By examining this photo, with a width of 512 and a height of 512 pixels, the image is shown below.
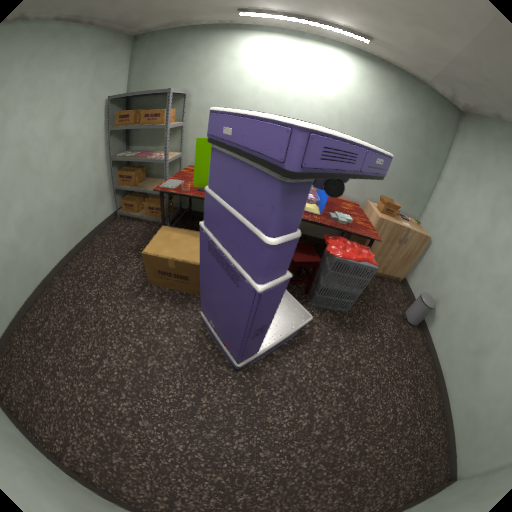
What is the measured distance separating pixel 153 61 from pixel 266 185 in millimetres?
2671

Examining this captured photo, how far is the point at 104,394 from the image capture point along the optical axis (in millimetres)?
946

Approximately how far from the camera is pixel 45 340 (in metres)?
1.023

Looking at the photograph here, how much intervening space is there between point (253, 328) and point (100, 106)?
9.100 feet

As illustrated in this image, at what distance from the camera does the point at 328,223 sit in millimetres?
1728

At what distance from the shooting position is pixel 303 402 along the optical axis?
3.982 ft

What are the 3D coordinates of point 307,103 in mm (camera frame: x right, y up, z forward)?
(550, 1629, 1764)

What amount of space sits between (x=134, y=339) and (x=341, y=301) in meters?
1.862

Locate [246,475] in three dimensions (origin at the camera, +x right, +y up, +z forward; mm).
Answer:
(-58, -1339, 761)

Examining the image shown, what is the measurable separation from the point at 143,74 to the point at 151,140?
0.947 meters

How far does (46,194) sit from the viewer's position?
1.226 metres

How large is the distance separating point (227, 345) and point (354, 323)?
1.329 metres

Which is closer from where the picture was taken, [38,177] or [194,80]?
[38,177]

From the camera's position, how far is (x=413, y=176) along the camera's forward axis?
1.992m

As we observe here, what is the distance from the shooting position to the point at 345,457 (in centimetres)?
86.5

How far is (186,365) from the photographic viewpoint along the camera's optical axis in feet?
4.276

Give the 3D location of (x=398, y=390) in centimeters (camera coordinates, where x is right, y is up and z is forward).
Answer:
(127.8, -120.6, 128.2)

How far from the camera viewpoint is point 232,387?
124.4cm

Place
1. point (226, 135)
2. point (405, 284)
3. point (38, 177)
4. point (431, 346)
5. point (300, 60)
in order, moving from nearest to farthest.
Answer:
point (226, 135)
point (38, 177)
point (300, 60)
point (431, 346)
point (405, 284)

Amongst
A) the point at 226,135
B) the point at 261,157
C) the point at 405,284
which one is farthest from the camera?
the point at 405,284

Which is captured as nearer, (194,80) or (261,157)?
(261,157)

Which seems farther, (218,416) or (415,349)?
(415,349)

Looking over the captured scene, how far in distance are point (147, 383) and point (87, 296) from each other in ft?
3.449
